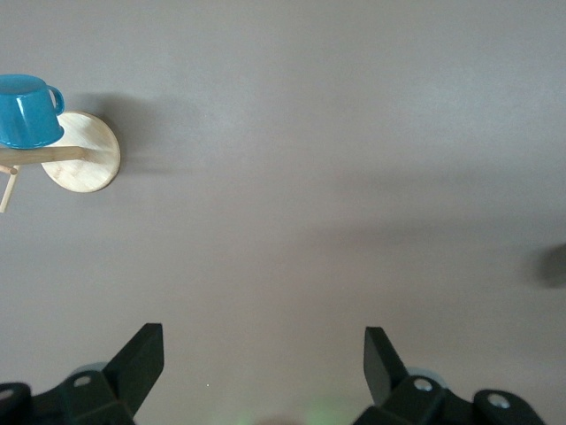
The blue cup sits 429 mm from the gripper's fingertips.
